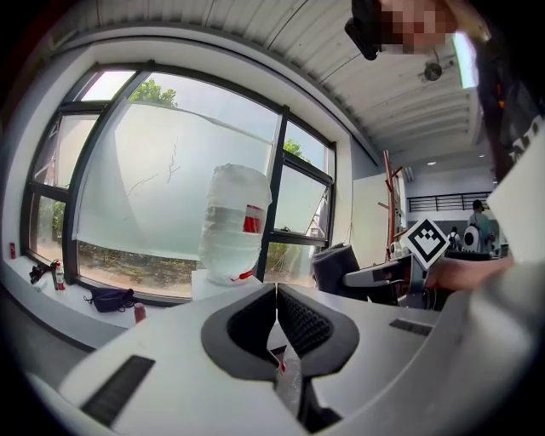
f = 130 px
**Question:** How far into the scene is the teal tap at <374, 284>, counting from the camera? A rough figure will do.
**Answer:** Can't see any teal tap

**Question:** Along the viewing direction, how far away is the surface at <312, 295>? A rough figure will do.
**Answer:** 67 mm

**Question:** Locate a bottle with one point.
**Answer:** <235, 226>

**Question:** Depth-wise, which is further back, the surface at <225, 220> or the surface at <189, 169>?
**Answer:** The surface at <189, 169>

